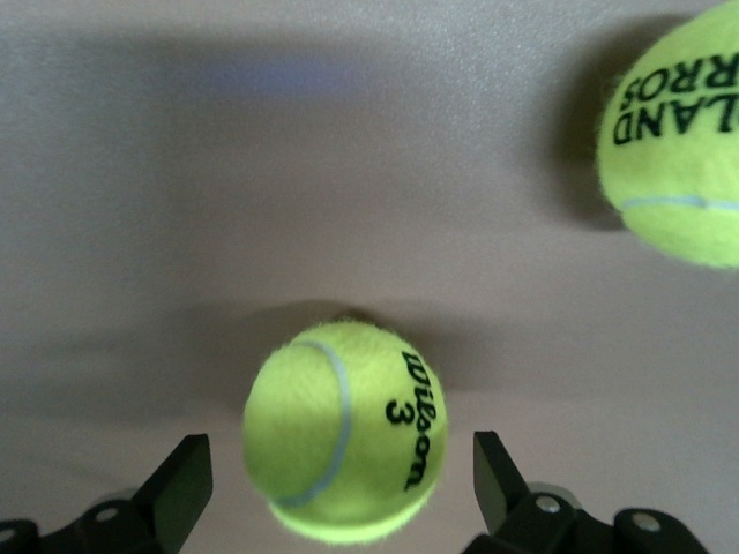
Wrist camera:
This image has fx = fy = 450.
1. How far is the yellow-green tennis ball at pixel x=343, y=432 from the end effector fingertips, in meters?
~0.048 m.
